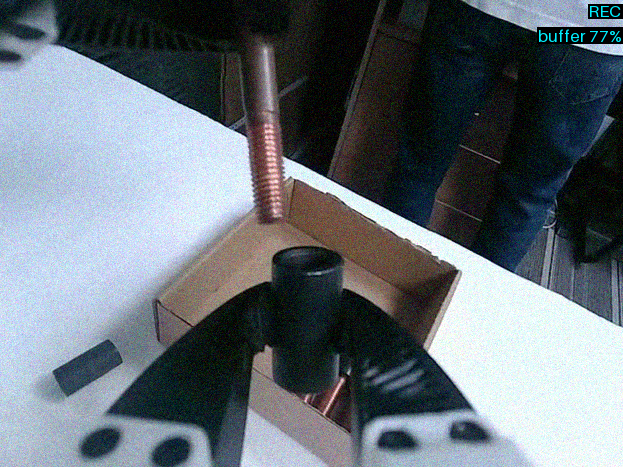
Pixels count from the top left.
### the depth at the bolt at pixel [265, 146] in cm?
As far as I can tell, the bolt at pixel [265, 146] is 11.7 centimeters from the camera.

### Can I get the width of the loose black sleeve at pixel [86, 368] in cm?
The estimated width of the loose black sleeve at pixel [86, 368] is 1.8 centimeters.

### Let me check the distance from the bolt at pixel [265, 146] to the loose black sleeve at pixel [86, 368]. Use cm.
The estimated distance from the loose black sleeve at pixel [86, 368] to the bolt at pixel [265, 146] is 21.5 centimeters.

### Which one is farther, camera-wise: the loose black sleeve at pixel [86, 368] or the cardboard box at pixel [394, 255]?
Checking the loose black sleeve at pixel [86, 368] against the cardboard box at pixel [394, 255], the farther from the camera turns out to be the cardboard box.

